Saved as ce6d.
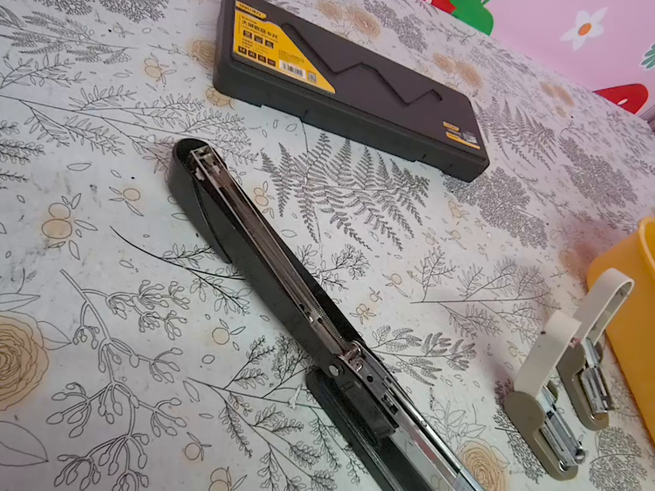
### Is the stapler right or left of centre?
right

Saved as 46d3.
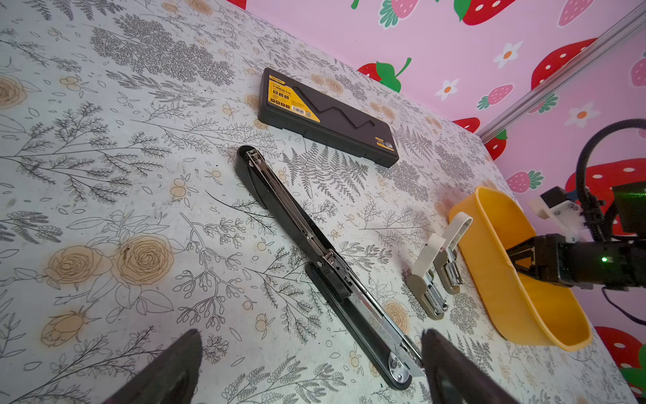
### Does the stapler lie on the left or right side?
right

